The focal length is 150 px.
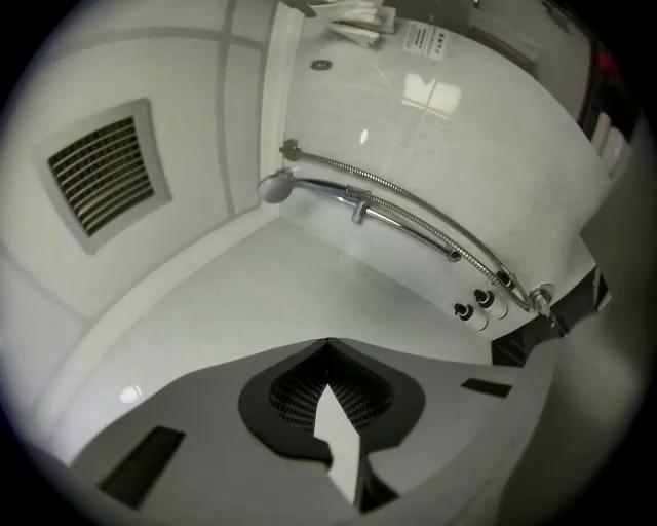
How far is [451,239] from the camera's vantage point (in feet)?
1.20

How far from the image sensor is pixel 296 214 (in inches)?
25.60

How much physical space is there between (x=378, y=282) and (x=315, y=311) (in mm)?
276

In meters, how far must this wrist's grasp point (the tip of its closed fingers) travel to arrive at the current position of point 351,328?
0.36

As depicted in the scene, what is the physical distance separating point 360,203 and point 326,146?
212mm

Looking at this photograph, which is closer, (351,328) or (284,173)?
(351,328)

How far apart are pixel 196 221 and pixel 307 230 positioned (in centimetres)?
42.6

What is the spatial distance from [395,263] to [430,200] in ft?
0.84

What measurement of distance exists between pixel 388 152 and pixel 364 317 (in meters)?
0.49

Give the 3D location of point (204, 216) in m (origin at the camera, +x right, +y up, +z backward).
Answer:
(-0.387, 0.141, -0.419)

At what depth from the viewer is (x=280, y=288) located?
0.47m

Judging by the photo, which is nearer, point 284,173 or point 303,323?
point 303,323

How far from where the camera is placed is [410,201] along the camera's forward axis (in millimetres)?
402

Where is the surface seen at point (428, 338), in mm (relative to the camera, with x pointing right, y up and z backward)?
(370, -281, -461)

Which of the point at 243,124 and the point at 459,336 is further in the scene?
the point at 459,336

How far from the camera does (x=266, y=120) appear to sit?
1.278ft

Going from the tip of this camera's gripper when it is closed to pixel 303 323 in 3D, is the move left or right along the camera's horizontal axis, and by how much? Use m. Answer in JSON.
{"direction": "left", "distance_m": 0.069}

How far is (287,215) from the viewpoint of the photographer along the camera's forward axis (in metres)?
0.68

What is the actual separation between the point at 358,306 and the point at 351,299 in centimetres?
3.3

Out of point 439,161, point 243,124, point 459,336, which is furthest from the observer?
point 459,336

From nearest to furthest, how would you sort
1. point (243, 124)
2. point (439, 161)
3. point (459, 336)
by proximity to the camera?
point (439, 161) < point (243, 124) < point (459, 336)

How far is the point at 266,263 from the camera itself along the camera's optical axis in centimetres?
51.5

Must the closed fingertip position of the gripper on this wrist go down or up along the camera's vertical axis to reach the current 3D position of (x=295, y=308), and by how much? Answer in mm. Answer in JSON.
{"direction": "down", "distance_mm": 88}

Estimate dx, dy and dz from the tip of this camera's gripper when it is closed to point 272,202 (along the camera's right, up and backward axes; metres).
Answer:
(-0.134, 0.191, -0.241)

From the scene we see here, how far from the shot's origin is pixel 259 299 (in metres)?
0.43

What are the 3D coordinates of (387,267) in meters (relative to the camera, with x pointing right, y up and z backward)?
(0.244, -0.030, -0.582)

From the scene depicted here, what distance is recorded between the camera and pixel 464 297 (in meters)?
0.47
